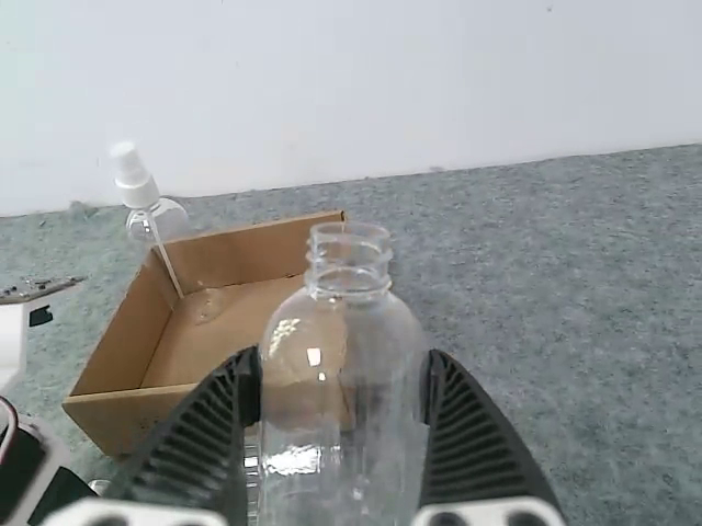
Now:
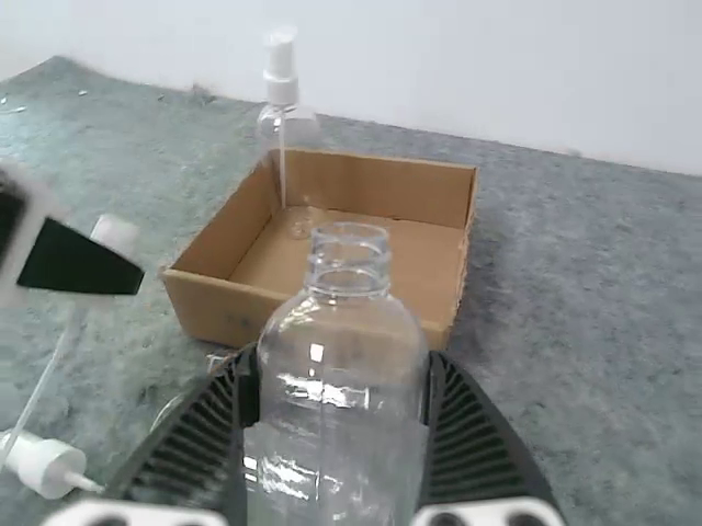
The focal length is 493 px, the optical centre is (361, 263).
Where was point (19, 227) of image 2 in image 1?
out of view
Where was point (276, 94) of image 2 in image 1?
[136, 199]
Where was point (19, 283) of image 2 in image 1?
out of view
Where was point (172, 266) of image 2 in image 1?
[73, 393]
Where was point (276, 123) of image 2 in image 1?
[146, 224]
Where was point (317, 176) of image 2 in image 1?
[205, 259]
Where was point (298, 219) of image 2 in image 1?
[199, 305]
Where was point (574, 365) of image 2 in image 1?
[472, 361]
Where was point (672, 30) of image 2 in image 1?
[476, 47]
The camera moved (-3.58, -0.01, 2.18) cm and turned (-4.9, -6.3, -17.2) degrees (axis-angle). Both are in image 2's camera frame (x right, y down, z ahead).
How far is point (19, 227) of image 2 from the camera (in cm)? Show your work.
In image 1: out of view, so can't triangulate
Depth ~ 15.6 cm
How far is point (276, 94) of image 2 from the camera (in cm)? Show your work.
In image 1: (136, 199)
Lens distortion: small
With the camera's turn undone = (136, 199) rotated by (4.9, 6.3, 17.2) degrees = (228, 105)
Shift in x = 228 - 276 = -48 px
Pixels from centre = 228 - 361 = -133 px
Depth = (focal length * move right - pixels from centre * move ahead) / shift = (493 * (-3.58) - (-133) * 2.18) / (-48) = (-1764.94 - (-289.94)) / (-48) = -1475 / (-48) = 30.7 cm
